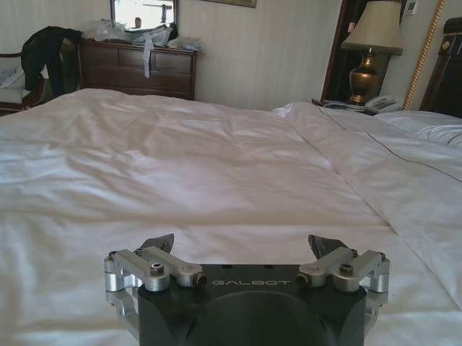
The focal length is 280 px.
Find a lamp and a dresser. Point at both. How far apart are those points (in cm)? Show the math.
Lamp: pixel (372, 43), depth ≈ 201.1 cm
Dresser: pixel (138, 68), depth ≈ 284.9 cm
Offset across the image ≈ 194.5 cm
Depth offset = 284.9 - 201.1 = 83.8 cm
Total distance = sqrt(offset across the image^2 + depth offset^2) = sqrt(194.5^2 + 83.8^2) = 211.8 cm
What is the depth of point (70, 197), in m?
0.510
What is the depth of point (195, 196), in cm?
56.3
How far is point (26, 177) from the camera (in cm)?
55.4
